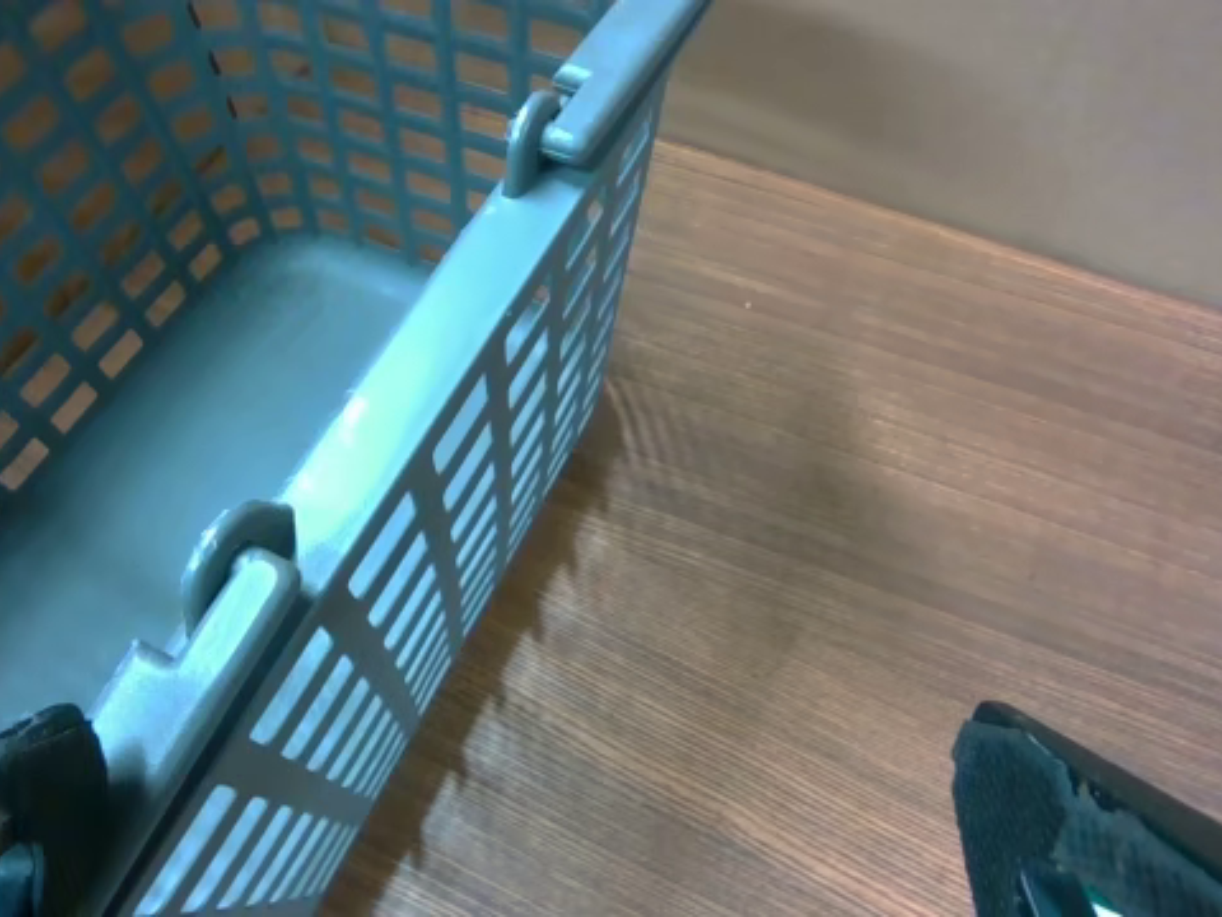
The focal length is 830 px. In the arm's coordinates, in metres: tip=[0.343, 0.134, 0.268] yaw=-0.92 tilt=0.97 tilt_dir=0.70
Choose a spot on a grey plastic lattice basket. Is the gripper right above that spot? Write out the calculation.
Grey plastic lattice basket: pixel (143, 278)
Spot straight below the gripper: (572, 874)
Gap right in the picture ≈ -0.219 m
Gap up in the picture ≈ 0.271 m
Picture right, in the arm's axes = (cos(yaw), sin(yaw)) = (cos(-0.92), sin(-0.92)) = (0.606, -0.796)
Picture up, in the arm's axes = (-sin(yaw), cos(yaw)) = (0.796, 0.606)
Move = gap right × picture right + gap up × picture up = -0.219 × (0.606, -0.796) + 0.271 × (0.796, 0.606) = (0.083, 0.339) m
Goal = tip + move = (0.343, 0.134) + (0.083, 0.339) = (0.426, 0.473) m
Length of the move = √(0.083² + 0.339²) = 0.349 m
Lined up (within 0.02 m)? 0.349 ≥ 0.02, so no
